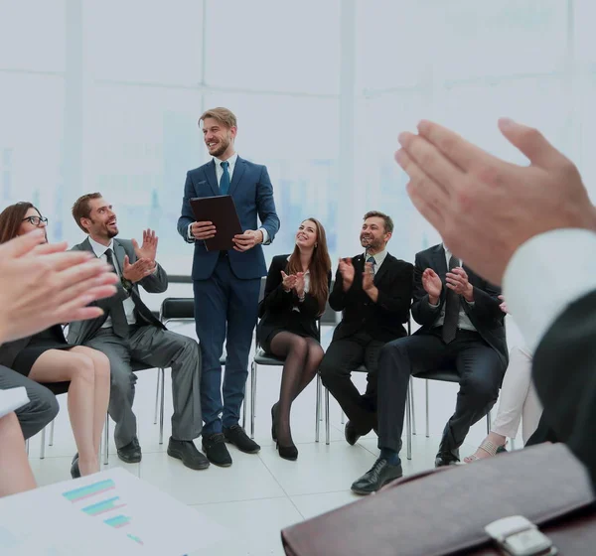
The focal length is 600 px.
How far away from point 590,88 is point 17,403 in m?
6.29

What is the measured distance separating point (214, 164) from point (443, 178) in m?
3.00

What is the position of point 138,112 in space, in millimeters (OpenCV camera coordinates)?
(-1890, -1961, 7113)

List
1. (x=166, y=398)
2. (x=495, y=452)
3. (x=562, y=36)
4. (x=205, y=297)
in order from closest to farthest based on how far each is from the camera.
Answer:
(x=495, y=452)
(x=205, y=297)
(x=166, y=398)
(x=562, y=36)

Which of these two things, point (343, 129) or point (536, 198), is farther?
point (343, 129)

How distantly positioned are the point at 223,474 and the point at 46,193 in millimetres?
4944

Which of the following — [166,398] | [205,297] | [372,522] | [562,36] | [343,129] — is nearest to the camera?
[372,522]

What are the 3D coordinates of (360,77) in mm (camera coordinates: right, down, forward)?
(770, -2482, 7441)

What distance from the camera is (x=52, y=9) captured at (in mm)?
6586

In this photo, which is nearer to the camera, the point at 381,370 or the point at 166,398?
the point at 381,370

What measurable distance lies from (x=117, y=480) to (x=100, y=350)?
1.83 meters

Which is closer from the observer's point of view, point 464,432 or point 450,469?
point 450,469

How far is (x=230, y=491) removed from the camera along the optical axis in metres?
2.71

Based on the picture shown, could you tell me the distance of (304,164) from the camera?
25.0 feet

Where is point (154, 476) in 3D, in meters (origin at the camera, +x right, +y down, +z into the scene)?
(-0.69, 0.95, 2.88)

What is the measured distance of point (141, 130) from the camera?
7.14 m

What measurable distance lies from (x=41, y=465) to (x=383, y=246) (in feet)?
7.25

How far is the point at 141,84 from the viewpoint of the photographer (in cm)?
705

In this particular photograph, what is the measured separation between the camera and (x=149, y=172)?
7223 millimetres

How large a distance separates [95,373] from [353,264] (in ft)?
5.41

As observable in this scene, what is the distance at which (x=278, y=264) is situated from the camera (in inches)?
145

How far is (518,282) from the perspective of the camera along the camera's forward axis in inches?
18.4

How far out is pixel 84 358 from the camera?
2668 millimetres
